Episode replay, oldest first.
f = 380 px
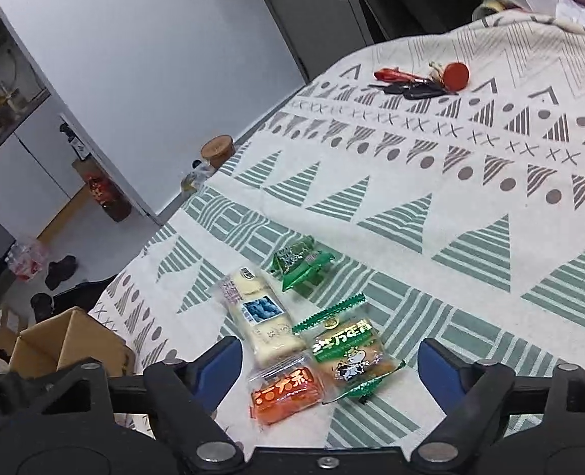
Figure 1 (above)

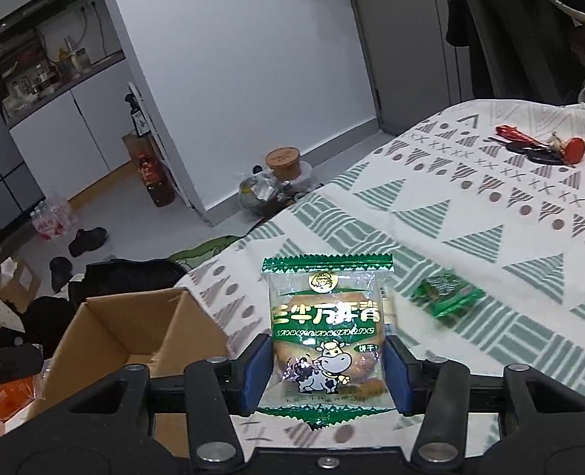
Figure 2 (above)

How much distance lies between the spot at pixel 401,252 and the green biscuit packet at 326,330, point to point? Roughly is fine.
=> 0.30 m.
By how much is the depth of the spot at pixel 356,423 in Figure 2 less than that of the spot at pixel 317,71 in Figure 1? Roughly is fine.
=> 1.34 m.
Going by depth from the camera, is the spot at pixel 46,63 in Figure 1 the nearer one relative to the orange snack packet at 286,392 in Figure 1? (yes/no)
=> No.
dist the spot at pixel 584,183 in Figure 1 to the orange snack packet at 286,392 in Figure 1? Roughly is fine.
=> 0.31 m.
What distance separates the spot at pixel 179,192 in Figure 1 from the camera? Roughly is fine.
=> 1.52 m.
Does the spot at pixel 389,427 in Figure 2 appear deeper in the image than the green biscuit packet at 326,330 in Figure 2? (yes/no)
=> Yes.
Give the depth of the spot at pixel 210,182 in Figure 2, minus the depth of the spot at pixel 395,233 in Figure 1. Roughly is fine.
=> 1.14 m.
